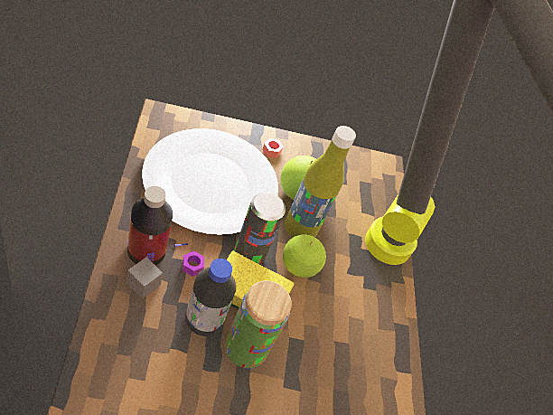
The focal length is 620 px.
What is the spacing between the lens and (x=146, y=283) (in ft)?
2.915

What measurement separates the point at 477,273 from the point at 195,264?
5.137 feet

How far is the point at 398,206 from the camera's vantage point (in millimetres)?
1002

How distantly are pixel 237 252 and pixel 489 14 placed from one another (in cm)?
49.5

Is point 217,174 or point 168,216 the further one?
point 217,174

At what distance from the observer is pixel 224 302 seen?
0.832 metres

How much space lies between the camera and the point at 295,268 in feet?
3.197

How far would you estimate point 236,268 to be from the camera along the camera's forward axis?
0.948m

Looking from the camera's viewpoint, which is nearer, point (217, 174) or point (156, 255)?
point (156, 255)

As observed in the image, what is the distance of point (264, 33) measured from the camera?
9.413ft

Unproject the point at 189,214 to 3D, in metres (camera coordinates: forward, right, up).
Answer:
(1.018, -0.145, -0.012)

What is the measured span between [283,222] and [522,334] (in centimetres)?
142.4

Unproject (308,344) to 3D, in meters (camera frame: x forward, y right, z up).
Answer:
(0.938, 0.048, -0.207)

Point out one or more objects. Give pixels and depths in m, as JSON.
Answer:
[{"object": "bottle", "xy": [150, 226], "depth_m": 0.870}, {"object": "can", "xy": [260, 226], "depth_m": 0.910}, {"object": "jar", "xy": [257, 324], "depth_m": 0.789}, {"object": "nut", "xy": [192, 258], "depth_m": 0.969}]

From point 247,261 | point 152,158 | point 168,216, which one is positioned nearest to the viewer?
point 168,216

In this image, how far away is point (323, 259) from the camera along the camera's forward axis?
3.223ft

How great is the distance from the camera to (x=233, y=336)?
84.8cm

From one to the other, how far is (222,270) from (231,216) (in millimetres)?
240
